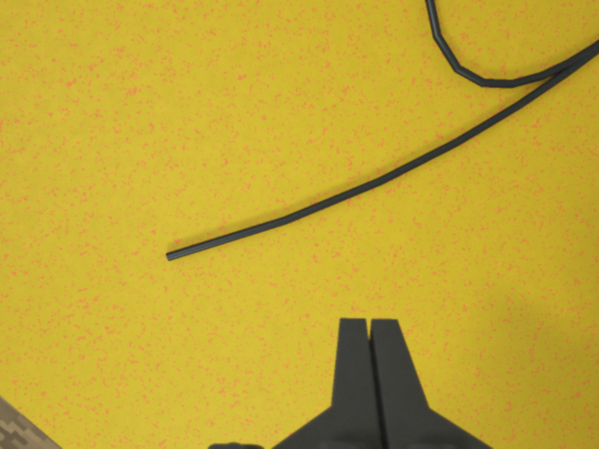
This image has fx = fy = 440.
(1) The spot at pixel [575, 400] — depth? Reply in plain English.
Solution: The z-distance from the camera to the spot at pixel [575, 400] is 25.5 centimeters.
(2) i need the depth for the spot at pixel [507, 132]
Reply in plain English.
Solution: Looking through the camera, the spot at pixel [507, 132] is about 23.8 centimeters away.
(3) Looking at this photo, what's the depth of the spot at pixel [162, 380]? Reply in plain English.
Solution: The spot at pixel [162, 380] lies at roughly 23.9 centimeters from the camera.
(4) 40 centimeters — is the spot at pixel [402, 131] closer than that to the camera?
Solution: Yes
